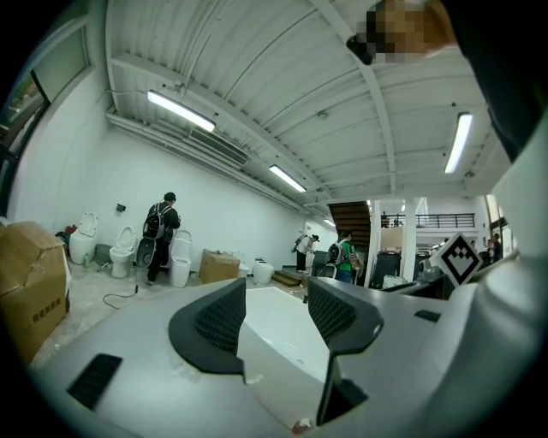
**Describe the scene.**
A fisheye view shows a large room with white walls, a white beamed ceiling and bright strip lights. Several toilets and cardboard boxes stand along the wall, and a few people wearing backpacks are in the room. The gripper's black jaws are in the foreground, with a black-and-white diamond marker to the right.

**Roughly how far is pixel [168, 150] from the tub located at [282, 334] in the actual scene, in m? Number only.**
3.54

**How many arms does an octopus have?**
An octopus has eight arms.

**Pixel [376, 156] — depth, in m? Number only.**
1.92

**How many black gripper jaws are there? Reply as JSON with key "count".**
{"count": 2}

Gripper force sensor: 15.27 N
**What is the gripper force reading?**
15.27 N

